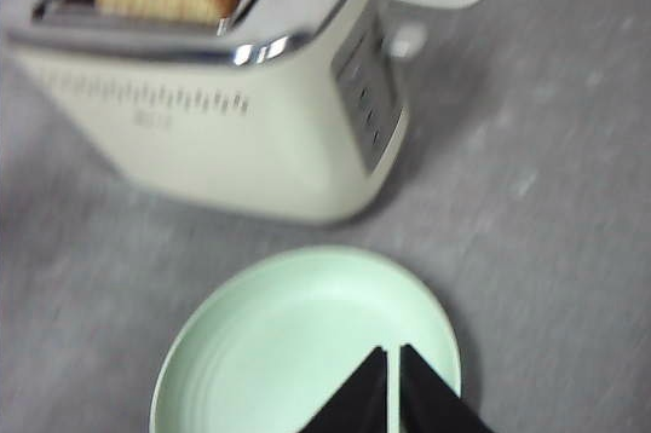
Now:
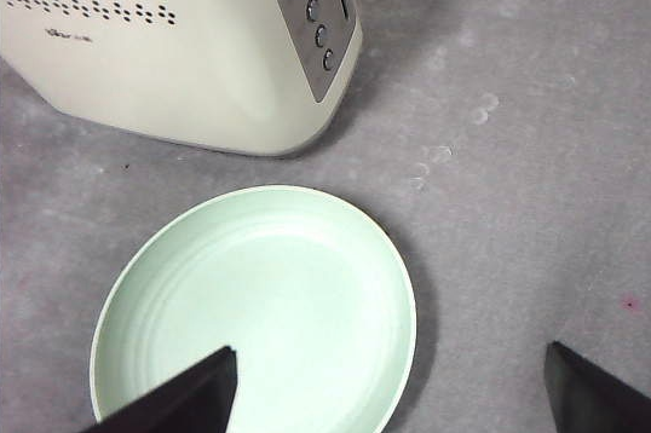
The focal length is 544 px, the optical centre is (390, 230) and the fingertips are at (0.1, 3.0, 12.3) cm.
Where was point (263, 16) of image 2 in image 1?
[322, 106]
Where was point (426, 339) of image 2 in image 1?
[471, 398]
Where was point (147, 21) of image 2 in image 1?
[222, 111]
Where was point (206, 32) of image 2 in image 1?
[273, 120]
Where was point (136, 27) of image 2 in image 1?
[212, 116]
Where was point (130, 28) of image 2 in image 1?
[206, 117]
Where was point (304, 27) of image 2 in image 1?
[356, 114]
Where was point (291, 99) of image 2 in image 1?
[343, 174]
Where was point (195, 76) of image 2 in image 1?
[260, 156]
